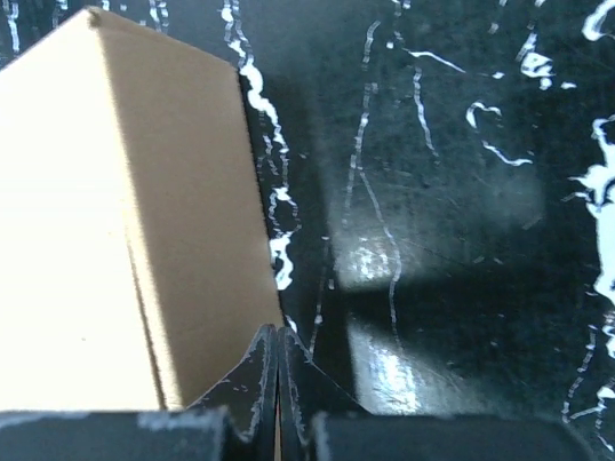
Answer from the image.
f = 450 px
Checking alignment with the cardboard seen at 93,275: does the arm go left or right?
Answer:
left
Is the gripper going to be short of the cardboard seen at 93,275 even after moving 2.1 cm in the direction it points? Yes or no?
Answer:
no
